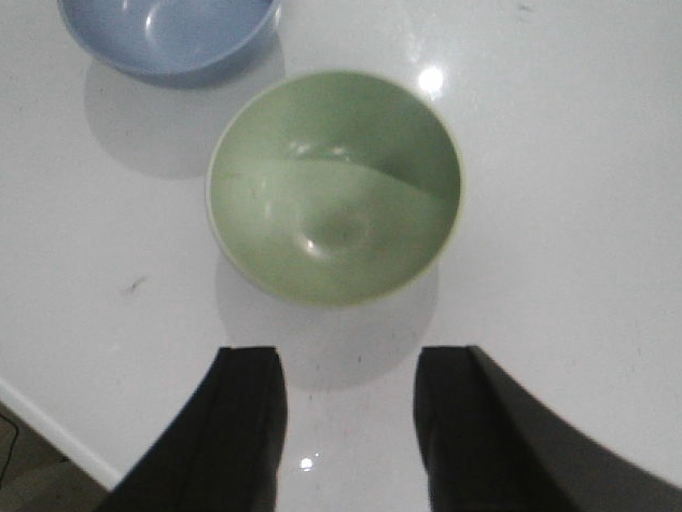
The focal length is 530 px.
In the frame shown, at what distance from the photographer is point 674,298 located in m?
0.308

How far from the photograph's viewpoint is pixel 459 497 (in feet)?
0.248

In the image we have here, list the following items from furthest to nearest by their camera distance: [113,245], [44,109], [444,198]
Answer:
[44,109], [113,245], [444,198]

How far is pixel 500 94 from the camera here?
1.113 feet

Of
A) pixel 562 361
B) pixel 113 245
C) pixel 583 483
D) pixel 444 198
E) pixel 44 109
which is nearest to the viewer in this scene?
pixel 583 483

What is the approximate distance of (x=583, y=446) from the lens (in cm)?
7.8

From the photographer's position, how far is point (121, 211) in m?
0.335

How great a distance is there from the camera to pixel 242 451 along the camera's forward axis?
82 mm

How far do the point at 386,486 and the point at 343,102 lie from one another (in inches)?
8.45

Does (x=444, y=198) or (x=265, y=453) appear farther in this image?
(x=444, y=198)

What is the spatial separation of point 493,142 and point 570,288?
9.9 centimetres

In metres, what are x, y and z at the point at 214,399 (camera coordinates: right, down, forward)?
(-0.022, 0.025, 0.095)

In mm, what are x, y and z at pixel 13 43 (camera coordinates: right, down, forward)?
(-226, -146, 364)

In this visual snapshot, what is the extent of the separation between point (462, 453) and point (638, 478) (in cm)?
2.3

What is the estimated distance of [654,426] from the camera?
0.295 m

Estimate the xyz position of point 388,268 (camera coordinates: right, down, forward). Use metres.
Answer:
(0.026, 0.007, 0.292)

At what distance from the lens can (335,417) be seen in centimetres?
30.3

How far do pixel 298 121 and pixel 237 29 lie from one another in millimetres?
99

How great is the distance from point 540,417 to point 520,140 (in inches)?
10.92

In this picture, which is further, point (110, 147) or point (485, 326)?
point (110, 147)

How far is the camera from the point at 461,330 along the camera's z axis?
0.310 meters

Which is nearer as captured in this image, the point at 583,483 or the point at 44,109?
the point at 583,483

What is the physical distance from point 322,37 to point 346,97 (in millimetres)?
82
